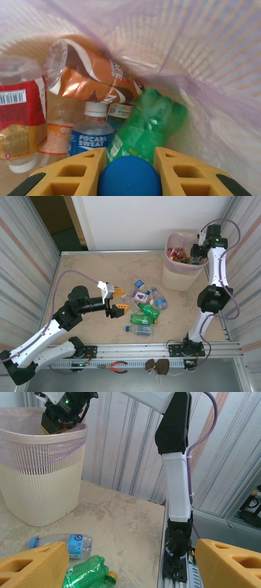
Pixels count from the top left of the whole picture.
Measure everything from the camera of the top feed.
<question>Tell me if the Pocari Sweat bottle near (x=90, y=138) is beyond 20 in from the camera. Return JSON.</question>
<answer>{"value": false}</answer>
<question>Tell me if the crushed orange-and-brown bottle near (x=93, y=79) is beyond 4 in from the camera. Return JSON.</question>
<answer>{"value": true}</answer>
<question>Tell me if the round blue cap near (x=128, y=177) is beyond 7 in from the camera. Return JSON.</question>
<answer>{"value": false}</answer>
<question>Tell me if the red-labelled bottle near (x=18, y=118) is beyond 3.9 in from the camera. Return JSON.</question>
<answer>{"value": true}</answer>
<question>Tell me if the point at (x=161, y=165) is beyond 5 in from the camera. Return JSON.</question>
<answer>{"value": false}</answer>
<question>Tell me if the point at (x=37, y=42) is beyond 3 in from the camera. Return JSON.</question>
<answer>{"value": true}</answer>
